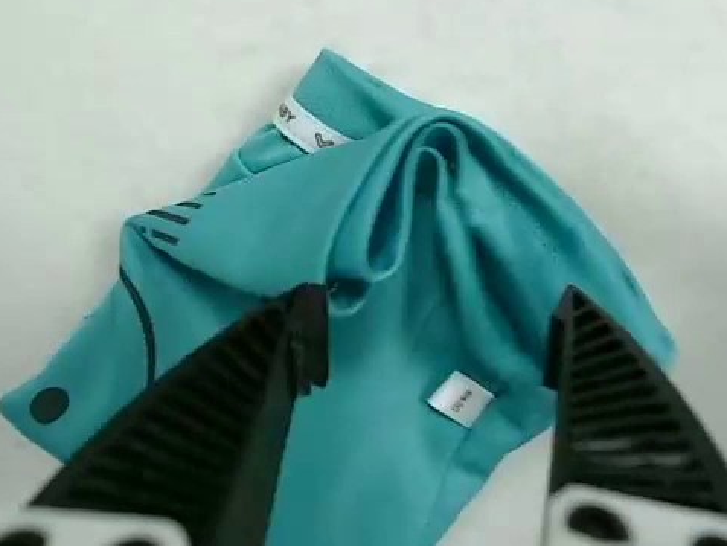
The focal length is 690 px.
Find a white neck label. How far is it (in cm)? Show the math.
Pixel: (459, 398)
Edges: (441, 386), (480, 412)
Apparent size = √((480 - 441)² + (412 - 386)²) = 47 px
Actual size ≈ 1.6 cm
Distance from the camera = focal length × actual size / apparent size = 690 × 1.6 / 47 = 23.5 cm
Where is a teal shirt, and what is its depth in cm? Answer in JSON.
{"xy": [371, 491], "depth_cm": 21.1}
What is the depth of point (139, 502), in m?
0.082
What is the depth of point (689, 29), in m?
0.239
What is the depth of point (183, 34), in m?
0.259
